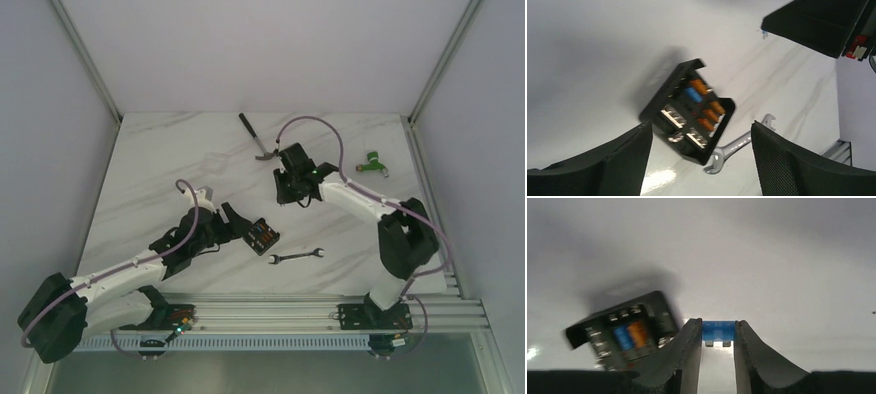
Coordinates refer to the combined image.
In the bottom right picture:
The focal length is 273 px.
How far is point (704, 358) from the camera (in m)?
0.250
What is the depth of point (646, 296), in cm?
23.0
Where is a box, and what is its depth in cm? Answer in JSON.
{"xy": [627, 333], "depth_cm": 22.1}
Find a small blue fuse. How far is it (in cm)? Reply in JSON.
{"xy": [719, 330], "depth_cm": 13.6}
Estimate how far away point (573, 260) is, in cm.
24.4
